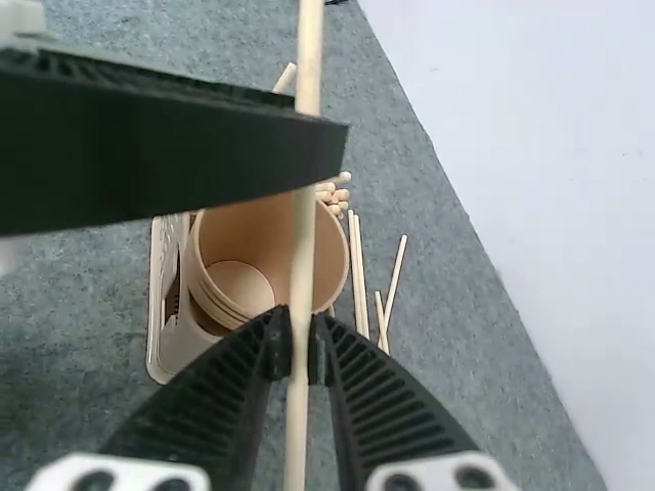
3D dist the spot at (356, 366) to the spot at (405, 428): 2.2cm.
the spot at (356, 366) camera depth: 11.0cm.
distance from the spot at (485, 298) to the spot at (150, 322): 37.9cm.
excess range of the spot at (166, 355) relative to the spot at (331, 286): 8.0cm.
Euclidean the spot at (166, 355)–the spot at (331, 286): 14.6cm.
the spot at (592, 253) depth value: 51.4cm.
viewer distance to the spot at (485, 298): 55.5cm.
the spot at (405, 428) camera distance: 9.1cm.
